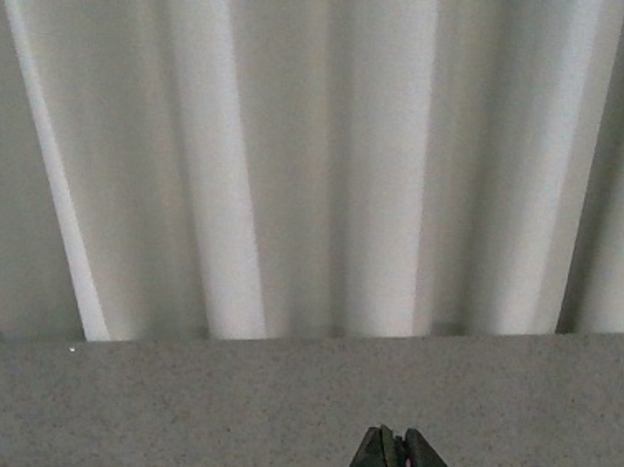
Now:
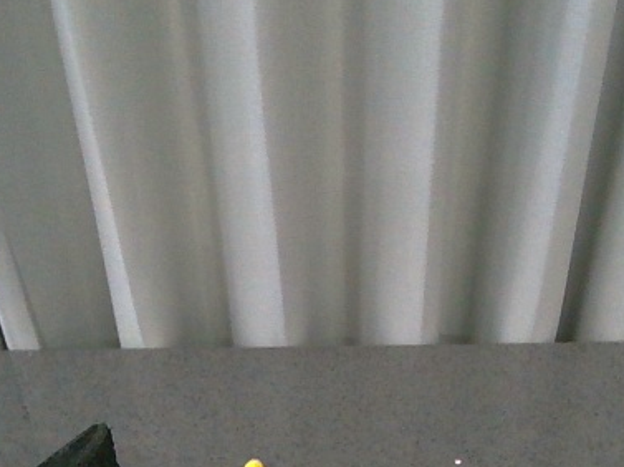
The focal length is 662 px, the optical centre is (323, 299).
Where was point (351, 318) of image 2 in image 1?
[336, 307]
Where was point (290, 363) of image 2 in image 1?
[270, 358]
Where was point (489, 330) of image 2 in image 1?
[486, 318]
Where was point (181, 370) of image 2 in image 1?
[150, 366]
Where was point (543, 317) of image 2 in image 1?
[544, 304]
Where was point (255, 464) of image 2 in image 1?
out of view
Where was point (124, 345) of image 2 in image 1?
[89, 337]
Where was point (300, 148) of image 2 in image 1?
[279, 122]
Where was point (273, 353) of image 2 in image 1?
[252, 346]
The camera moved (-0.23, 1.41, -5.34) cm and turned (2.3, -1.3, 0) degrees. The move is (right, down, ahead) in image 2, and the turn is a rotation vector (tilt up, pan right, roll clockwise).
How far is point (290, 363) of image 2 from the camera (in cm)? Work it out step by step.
Match in image 1: (270, 358)
Lens distortion: small
Corrected for the turn = (270, 358) rotated by (-2.3, 1.3, 0) degrees = (285, 385)
Disparity in y = 385 - 363 = 22 px
Pixels from centre = 385 - 299 = 86 px
Depth = (focal length * move down - pixels from centre * move ahead) / disparity = (662 * 1.41 - 86 * (-5.34)) / 22 = (933.42 - (-459.24)) / 22 = 1392.66 / 22 = 63.3 cm
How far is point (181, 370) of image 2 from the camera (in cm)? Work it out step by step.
Match in image 1: (150, 366)
Lens distortion: small
Corrected for the turn = (150, 366) rotated by (-2.3, 1.3, 0) degrees = (165, 393)
Disparity in y = 393 - 370 = 23 px
Pixels from centre = 393 - 299 = 94 px
Depth = (focal length * move down - pixels from centre * move ahead) / disparity = (662 * 1.41 - 94 * (-5.34)) / 23 = (933.42 - (-501.96)) / 23 = 1435.38 / 23 = 62.4 cm
